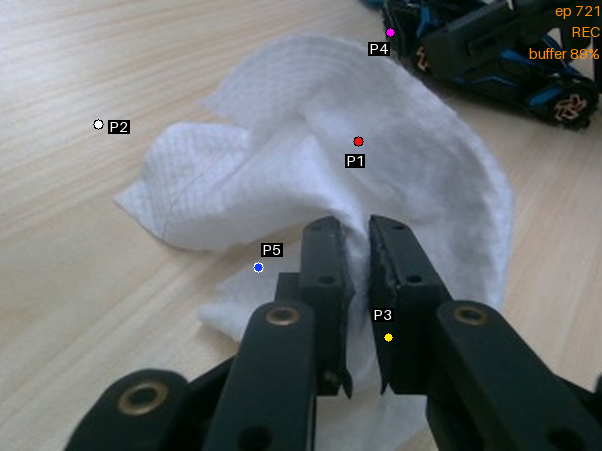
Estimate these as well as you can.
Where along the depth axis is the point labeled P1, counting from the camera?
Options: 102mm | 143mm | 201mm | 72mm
102mm
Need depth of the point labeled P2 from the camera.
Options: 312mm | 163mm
163mm
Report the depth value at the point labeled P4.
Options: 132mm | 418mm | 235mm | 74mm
235mm
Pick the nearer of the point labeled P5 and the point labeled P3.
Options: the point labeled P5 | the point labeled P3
the point labeled P3
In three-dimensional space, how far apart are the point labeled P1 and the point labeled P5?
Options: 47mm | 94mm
47mm
